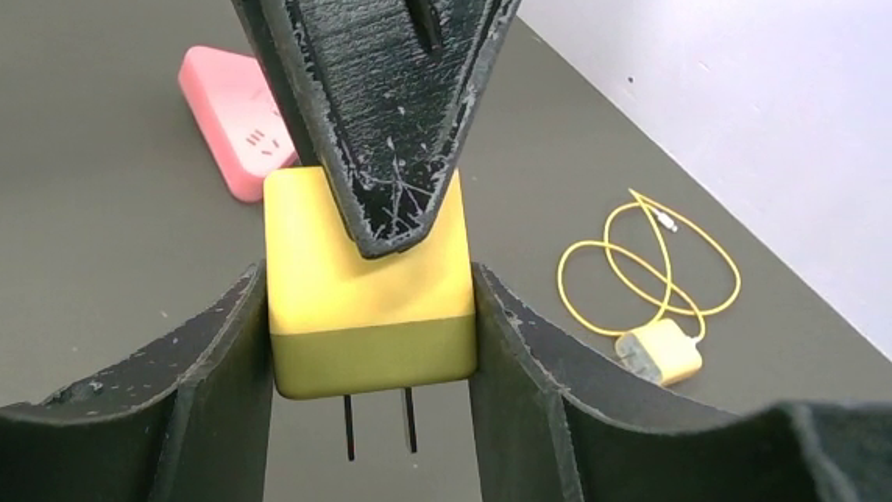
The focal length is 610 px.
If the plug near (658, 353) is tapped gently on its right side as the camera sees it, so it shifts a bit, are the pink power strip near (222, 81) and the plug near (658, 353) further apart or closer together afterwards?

Closer together

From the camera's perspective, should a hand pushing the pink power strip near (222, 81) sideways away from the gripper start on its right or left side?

Right

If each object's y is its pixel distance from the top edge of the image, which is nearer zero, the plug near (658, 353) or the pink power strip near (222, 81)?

The pink power strip

